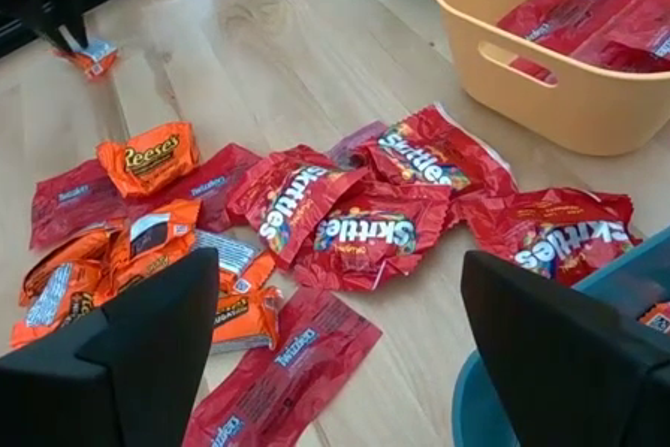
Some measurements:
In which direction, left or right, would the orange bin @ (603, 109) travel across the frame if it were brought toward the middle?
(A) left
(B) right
A
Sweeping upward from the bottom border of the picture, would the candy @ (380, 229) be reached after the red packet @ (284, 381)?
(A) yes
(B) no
A
